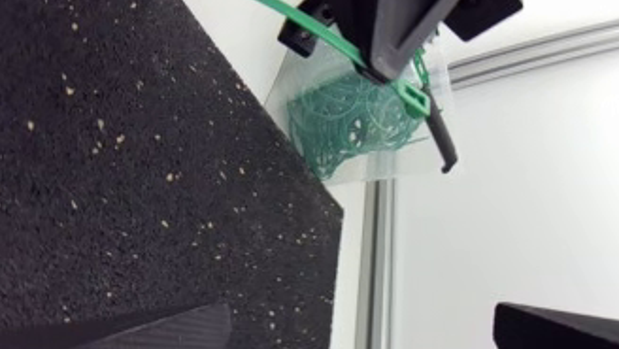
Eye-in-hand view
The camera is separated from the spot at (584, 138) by 57.8cm.
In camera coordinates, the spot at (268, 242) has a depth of 39.7cm.
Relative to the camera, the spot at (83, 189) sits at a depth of 24.1cm.
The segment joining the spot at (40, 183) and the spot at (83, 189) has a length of 3.2cm.
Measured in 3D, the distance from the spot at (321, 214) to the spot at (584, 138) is 43.7cm.
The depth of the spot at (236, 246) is 35.6cm.
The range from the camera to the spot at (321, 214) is 50.3cm.
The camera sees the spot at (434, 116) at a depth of 40.0cm.
